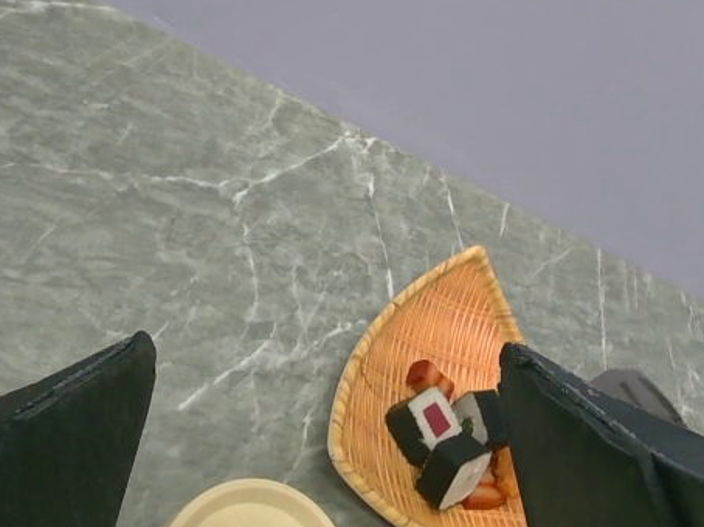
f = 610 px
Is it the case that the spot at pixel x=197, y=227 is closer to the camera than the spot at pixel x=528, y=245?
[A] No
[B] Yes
B
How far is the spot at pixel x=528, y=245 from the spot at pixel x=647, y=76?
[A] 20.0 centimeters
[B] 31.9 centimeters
A
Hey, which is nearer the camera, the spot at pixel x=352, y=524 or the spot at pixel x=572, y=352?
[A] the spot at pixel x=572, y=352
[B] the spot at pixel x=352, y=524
B
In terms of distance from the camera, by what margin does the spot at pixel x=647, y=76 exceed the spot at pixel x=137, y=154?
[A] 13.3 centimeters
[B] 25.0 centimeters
A
